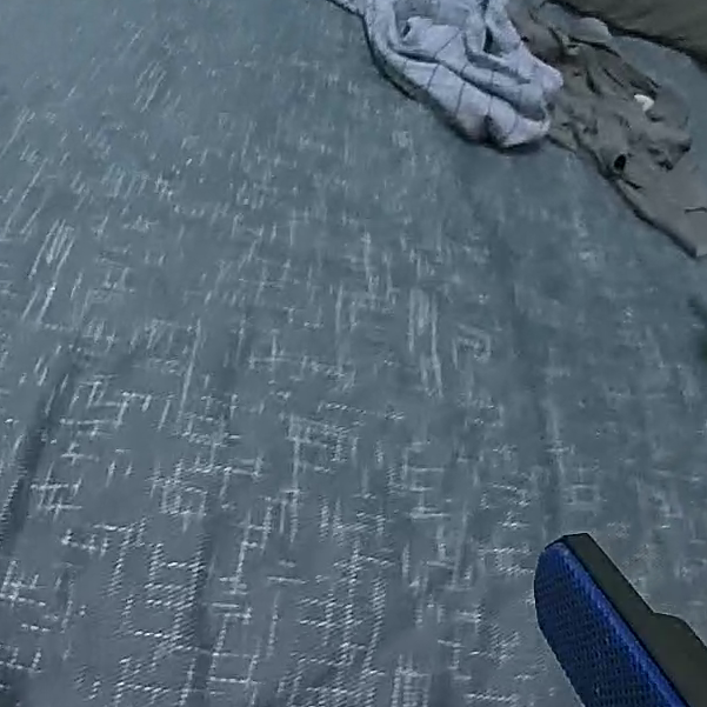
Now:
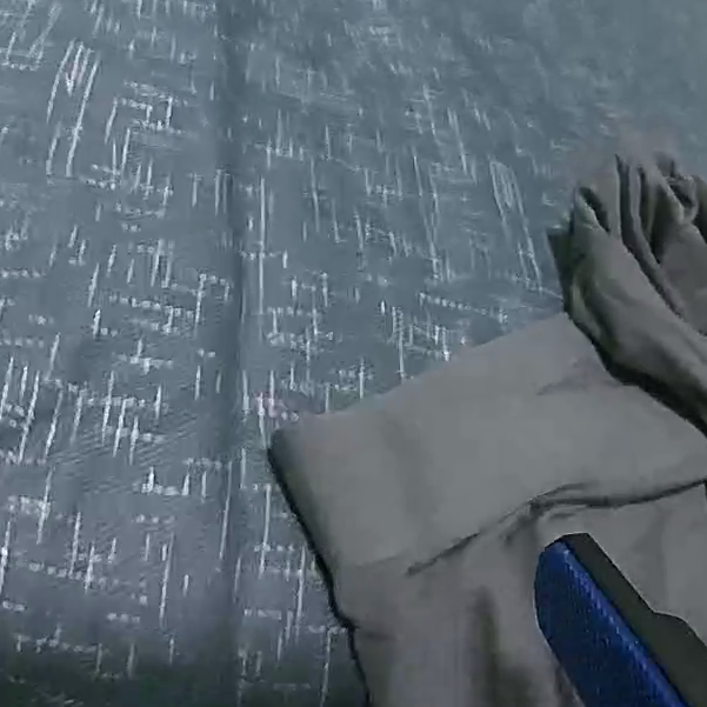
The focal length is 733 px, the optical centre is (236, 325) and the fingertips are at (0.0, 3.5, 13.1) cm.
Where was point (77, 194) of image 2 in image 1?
[450, 412]
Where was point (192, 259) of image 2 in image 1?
[526, 456]
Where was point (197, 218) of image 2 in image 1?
[522, 427]
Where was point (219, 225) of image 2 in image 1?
[535, 431]
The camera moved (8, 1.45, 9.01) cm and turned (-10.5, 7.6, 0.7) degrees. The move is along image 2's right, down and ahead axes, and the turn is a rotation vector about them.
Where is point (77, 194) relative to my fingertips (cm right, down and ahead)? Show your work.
Same point in image 1: (450, 412)
Lens distortion: small
Corrected for the turn = (450, 412) rotated by (10.5, -7.6, -0.7) degrees = (347, 274)
Parallax in x = 347 − 77 = 270 px
Pixels from centre = 347 − 236 = 111 px
Depth = (focal length × move right − pixels from centre × move ahead) ÷ parallax = (733 × 8 − 111 × 9.01) ÷ 270 = (5864 − 1000.11) ÷ 270 = 4863.89 ÷ 270 = 18.0 cm
Right of the camera = (x − centre x) × depth ÷ focal length = (77 − 236) × 18.0 ÷ 733 = -3.9 cm
Down from the camera = (y − centre y) × depth ÷ focal length = (194 − 325) × 18.0 ÷ 733 = -3.2 cm
From the fingertips = (right, down, depth) − fingertips = (-3.9, -3.2, 18.0) − (0.0, 3.5, 13.1) = (-3.9, -6.7, 4.9) cm
If I closed now, would that point be between the fingertips? no
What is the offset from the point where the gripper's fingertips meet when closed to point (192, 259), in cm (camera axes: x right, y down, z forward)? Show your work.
Same point in image 1: (526, 456)
Lens distortion: too large to triangulate
Depth by eye ≈ 17.1 cm
Right of the camera = (x − centre x) × depth ÷ focal length = (192 − 236) × 17.1 ÷ 733 = -1.0 cm
Down from the camera = (y − centre y) × depth ÷ focal length = (259 − 325) × 17.1 ÷ 733 = -1.5 cm
From the fingertips = (right, down, depth) − fingertips = (-1.0, -1.5, 17.1) − (0.0, 3.5, 13.1) = (-1.0, -5.0, 4.0) cm
If I closed now, would that point be between the fingertips? no
